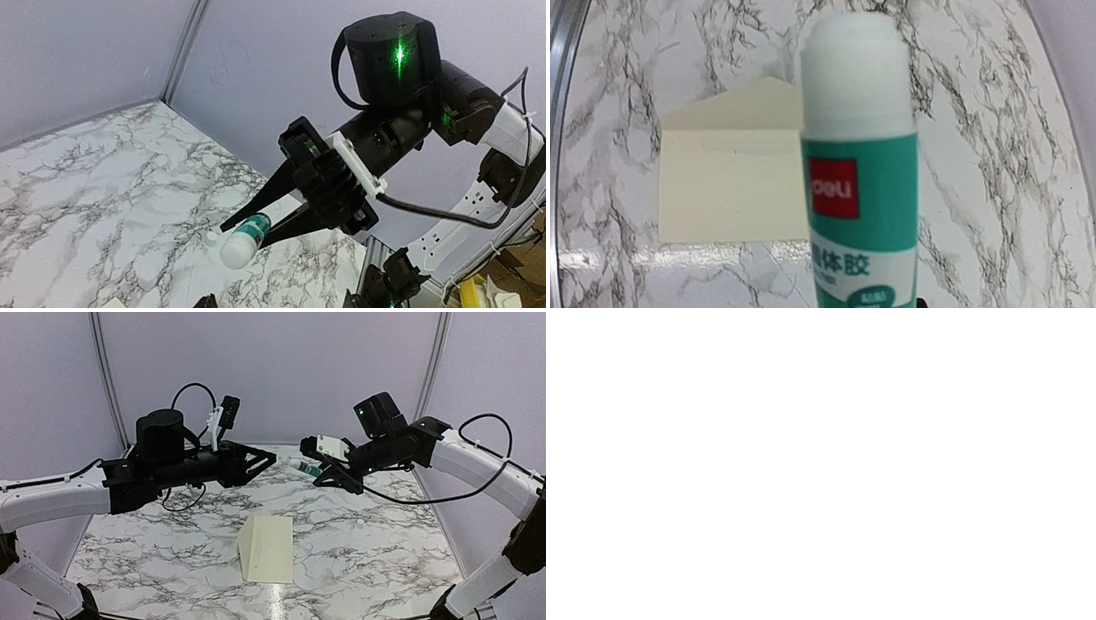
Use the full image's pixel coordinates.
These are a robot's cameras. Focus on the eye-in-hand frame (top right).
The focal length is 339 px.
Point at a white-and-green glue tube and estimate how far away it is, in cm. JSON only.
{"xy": [859, 192], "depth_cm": 4.9}
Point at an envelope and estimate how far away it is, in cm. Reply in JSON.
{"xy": [732, 187], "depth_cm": 30.7}
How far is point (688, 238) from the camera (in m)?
0.281
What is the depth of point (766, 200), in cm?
31.4
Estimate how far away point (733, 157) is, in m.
0.315
